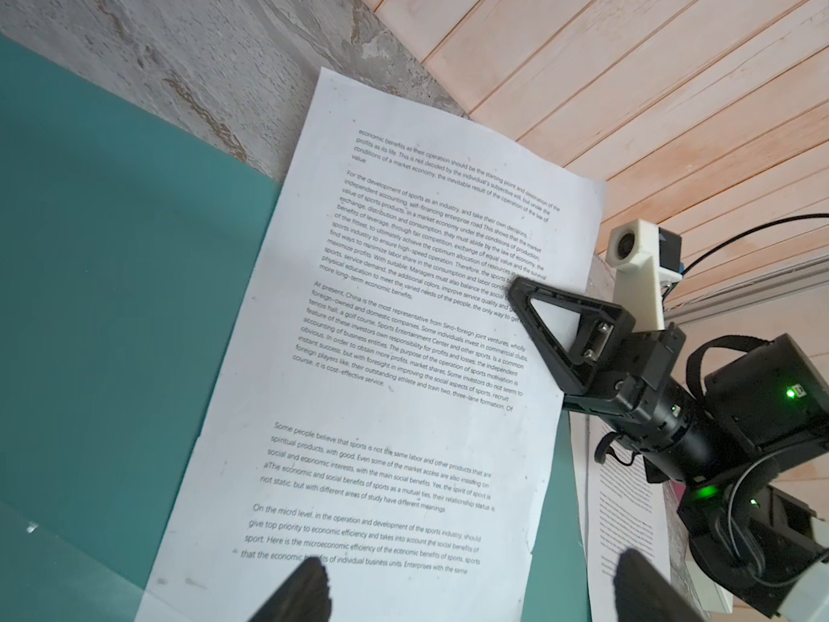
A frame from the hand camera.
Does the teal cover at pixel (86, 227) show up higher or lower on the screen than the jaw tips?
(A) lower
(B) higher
B
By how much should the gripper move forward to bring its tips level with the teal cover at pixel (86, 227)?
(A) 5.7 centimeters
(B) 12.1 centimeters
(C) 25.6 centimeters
B
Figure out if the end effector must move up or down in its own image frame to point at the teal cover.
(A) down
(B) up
B
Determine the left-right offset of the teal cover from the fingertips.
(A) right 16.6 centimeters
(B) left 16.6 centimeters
B
